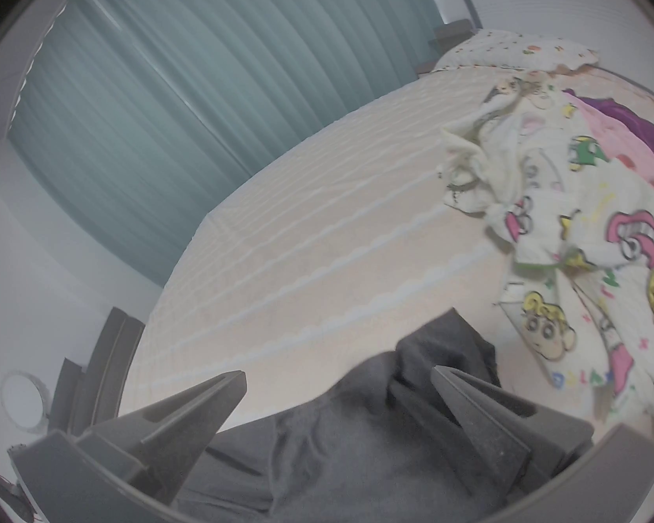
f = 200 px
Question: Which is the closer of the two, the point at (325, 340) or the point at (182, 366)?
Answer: The point at (325, 340).

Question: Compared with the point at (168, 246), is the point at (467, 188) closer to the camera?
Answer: Yep.

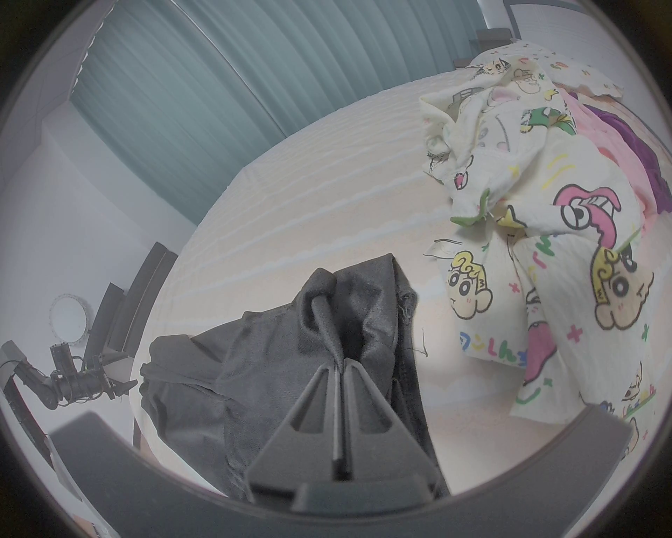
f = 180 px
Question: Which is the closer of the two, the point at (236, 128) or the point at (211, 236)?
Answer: The point at (211, 236).

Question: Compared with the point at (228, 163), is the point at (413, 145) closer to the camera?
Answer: Yep.

